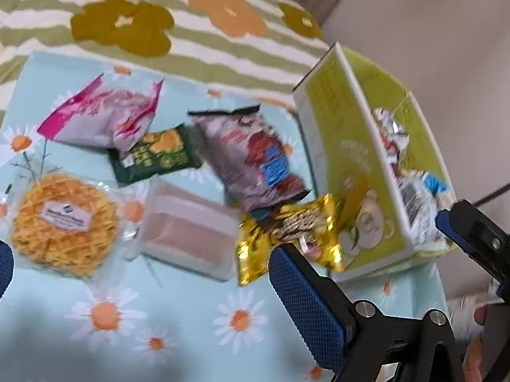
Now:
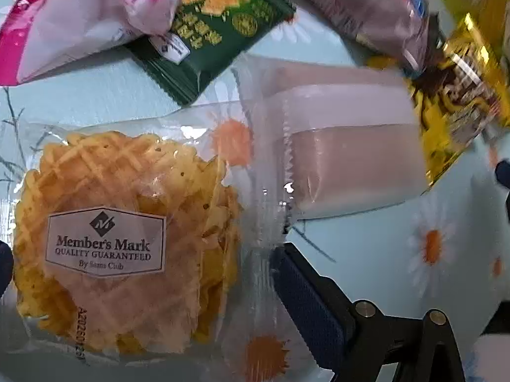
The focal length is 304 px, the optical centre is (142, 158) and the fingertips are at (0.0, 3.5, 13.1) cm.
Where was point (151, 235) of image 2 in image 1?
[85, 218]
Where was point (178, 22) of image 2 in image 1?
[135, 148]
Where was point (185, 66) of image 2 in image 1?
[128, 169]
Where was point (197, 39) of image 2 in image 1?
[140, 160]
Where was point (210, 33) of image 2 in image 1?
[147, 160]
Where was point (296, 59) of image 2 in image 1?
[181, 186]
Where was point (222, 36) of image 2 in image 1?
[152, 163]
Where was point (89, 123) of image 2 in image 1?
[74, 173]
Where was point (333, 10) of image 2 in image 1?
[223, 170]
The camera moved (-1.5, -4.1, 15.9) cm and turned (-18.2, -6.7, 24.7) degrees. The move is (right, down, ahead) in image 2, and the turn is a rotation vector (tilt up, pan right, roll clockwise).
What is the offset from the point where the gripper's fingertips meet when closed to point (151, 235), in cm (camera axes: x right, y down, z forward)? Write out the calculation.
In image 1: (85, 218)
Lens distortion: too large to triangulate
Estimated depth ≈ 9.9 cm
Right of the camera = (x - centre x) * depth / focal length = (151 - 142) * 9.9 / 304 = 0.3 cm
Down from the camera = (y - centre y) * depth / focal length = (235 - 158) * 9.9 / 304 = 2.5 cm
From the fingertips = (right, down, depth) - fingertips = (0.3, 2.5, 9.9) - (0.0, 3.5, 13.1) = (0.3, -1.0, -3.2) cm
Between the fingers? maybe
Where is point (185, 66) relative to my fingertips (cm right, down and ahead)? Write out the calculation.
In image 1: (128, 169)
Lens distortion: small
Corrected for the turn = (128, 169) rotated by (18.2, 6.7, -24.7) degrees = (148, 70)
Shift in x = 148 - 185 = -37 px
Pixels from centre = 148 - 142 = 6 px
Depth = (focal length * move right - pixels from centre * move ahead) / shift = (304 * (-1.5) - 6 * 15.9) / (-37) = (-456 - 95.4) / (-37) = -551.4 / (-37) = 14.9 cm
Right of the camera ≈ 2.2 cm
Down from the camera ≈ -4.7 cm
From the fingertips = (right, down, depth) - fingertips = (2.2, -4.7, 14.9) - (0.0, 3.5, 13.1) = (2.2, -8.2, 1.8) cm
Between the fingers? no
